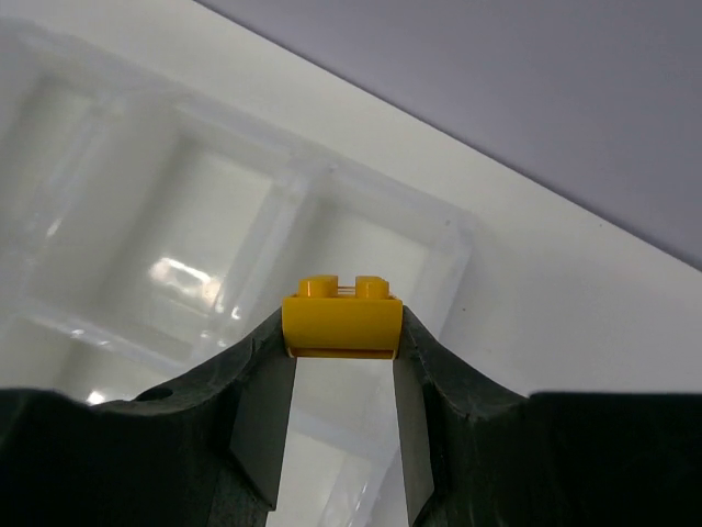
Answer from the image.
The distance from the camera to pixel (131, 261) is 322 mm.
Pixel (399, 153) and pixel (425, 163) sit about 23 mm from each other.
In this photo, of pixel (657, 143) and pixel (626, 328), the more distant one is pixel (626, 328).
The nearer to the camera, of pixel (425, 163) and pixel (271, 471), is pixel (271, 471).
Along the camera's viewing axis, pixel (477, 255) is 352 mm out.
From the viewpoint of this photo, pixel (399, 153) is 357 mm away.
